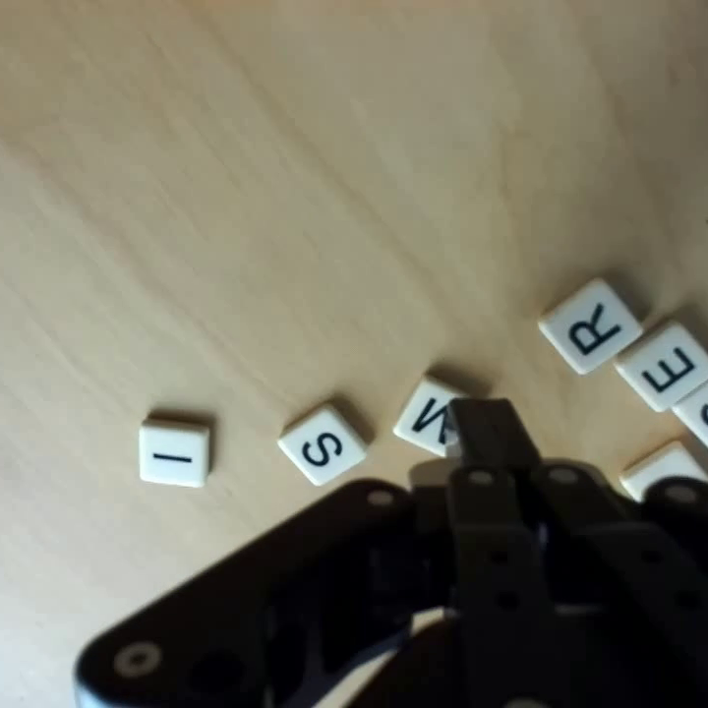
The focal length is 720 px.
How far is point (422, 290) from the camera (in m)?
0.18
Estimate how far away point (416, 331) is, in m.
0.18
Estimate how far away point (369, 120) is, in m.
0.16
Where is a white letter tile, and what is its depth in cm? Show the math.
Position in the image: (425, 412)
Edge pixels: (417, 446), (447, 383)
Span in pixels = sqrt((447 - 417)^2 + (446 - 383)^2) = 70 px
Physical span: about 1.9 cm
Depth = focal length * physical span / span in pixels = 720 * 1.9 / 70 = 19.5 cm
